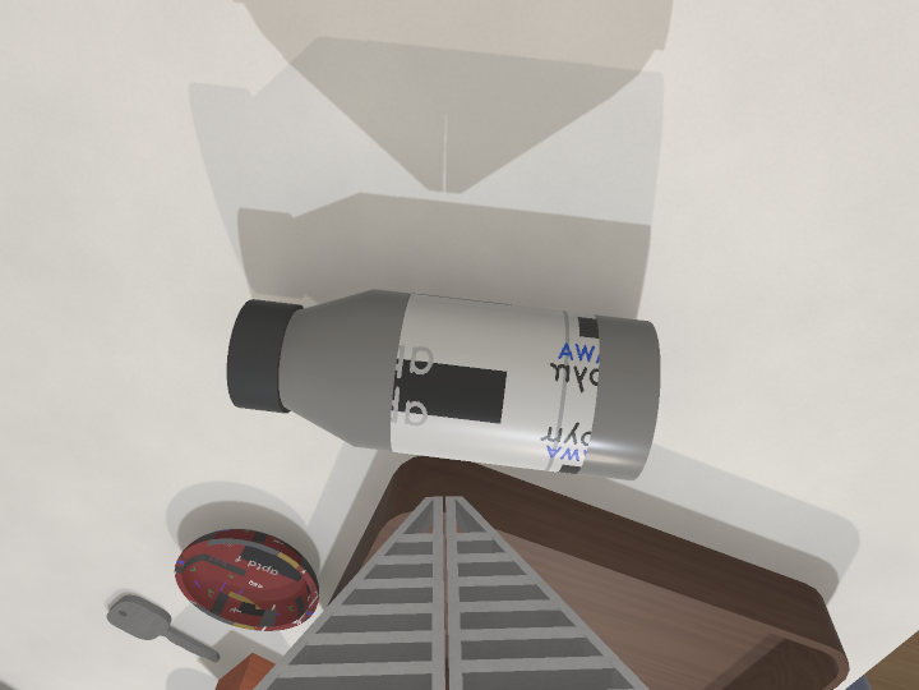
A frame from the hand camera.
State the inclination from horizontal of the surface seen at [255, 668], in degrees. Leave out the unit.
90
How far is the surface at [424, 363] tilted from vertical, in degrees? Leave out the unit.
45
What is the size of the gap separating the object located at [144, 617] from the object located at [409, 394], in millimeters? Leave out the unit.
156
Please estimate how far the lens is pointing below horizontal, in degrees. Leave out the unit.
56
